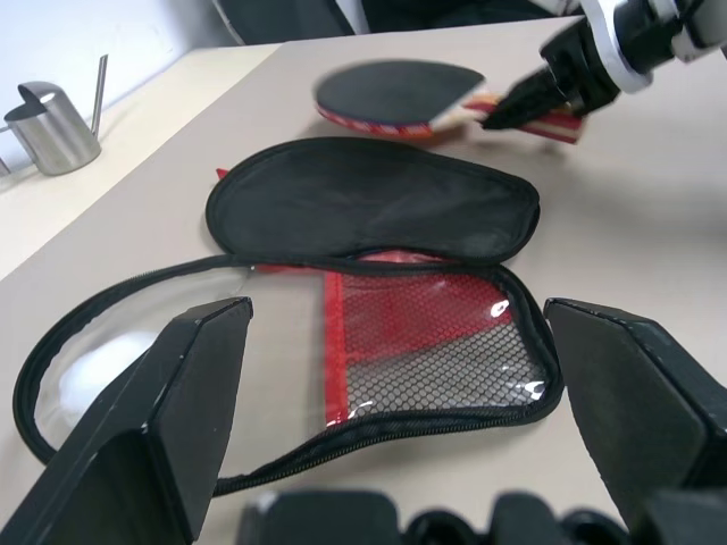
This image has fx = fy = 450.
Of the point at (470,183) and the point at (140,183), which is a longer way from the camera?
point at (140,183)
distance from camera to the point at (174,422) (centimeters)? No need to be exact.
6
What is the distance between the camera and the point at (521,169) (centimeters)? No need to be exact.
36
